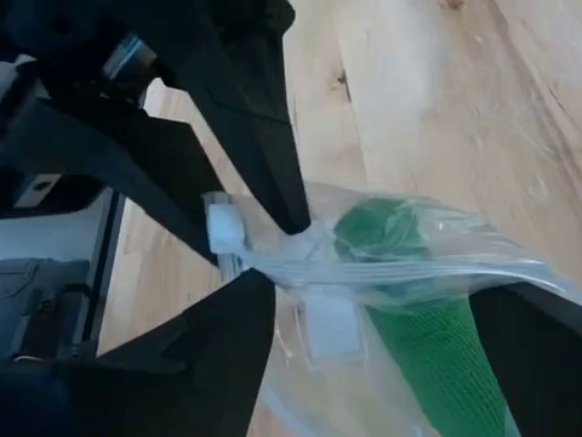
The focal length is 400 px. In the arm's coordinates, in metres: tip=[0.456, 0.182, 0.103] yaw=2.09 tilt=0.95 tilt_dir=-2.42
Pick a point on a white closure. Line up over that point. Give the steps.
White closure: pixel (226, 228)
Going straight down, the gripper lands at: (379, 284)
Error right in the image ≈ -0.037 m
Error up in the image ≈ 0.011 m
Image right, in the arm's axes = (cos(yaw), sin(yaw)) = (cos(2.09), sin(2.09)) = (-0.496, 0.868)
Image up, in the arm's axes = (-sin(yaw), cos(yaw)) = (-0.868, -0.496)
Move = error right × image right + error up × image up = -0.037 × (-0.496, 0.868) + 0.011 × (-0.868, -0.496) = (0.009, -0.038) m
Target = tip + move = (0.456, 0.182) + (0.009, -0.038) = (0.465, 0.144) m
Distance to move = √(0.009² + (-0.038)²) = 0.039 m
Lined up to begin with (within 0.02 m)? 0.039 ≥ 0.02, so no
